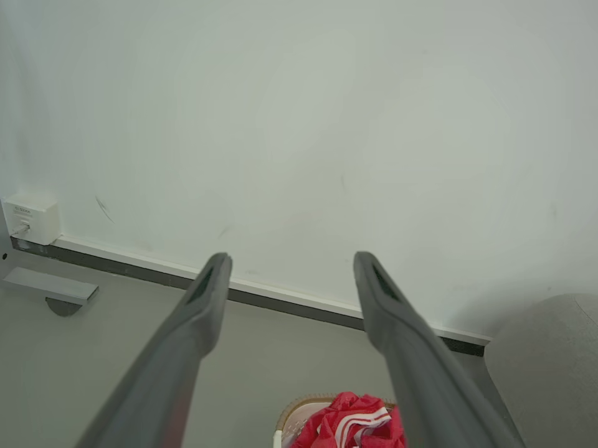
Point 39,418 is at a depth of 43 centimeters.
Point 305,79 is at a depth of 52 centimeters.
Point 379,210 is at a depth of 64 centimeters.
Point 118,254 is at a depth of 69 centimeters.
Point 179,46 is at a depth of 50 centimeters.
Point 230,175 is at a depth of 60 centimeters.
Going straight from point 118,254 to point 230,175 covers 34 centimeters.
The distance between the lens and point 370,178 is 60 centimeters.
